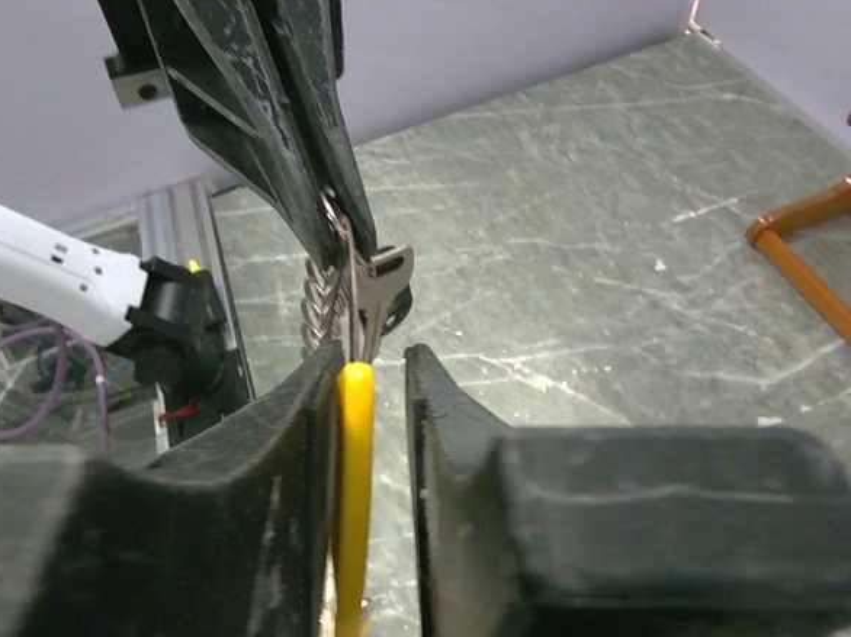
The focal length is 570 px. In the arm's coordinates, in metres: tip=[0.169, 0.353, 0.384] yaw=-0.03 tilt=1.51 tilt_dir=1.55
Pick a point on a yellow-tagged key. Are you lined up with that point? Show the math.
Yellow-tagged key: at (355, 382)
Spot straight below the gripper: (455, 579)
Offset right in the image ≈ -0.001 m
Offset up in the image ≈ -0.024 m (as if seen from straight overhead; perspective puts the point's pixel above the landing spot)
Image right, in the arm's axes = (cos(yaw), sin(yaw)) = (cos(-0.03), sin(-0.03)) = (1.000, -0.030)
Image up, in the arm's axes = (-sin(yaw), cos(yaw)) = (0.030, 1.000)
Move = offset right × image right + offset up × image up = -0.001 × (1.000, -0.030) + (-0.024) × (0.030, 1.000) = (-0.002, -0.024) m
Goal = tip + move = (0.169, 0.353) + (-0.002, -0.024) = (0.167, 0.329) m
Length of the move = √((-0.002)² + (-0.024)²) = 0.024 m
Lined up (within 0.02 m)? 0.024 ≥ 0.02, so no
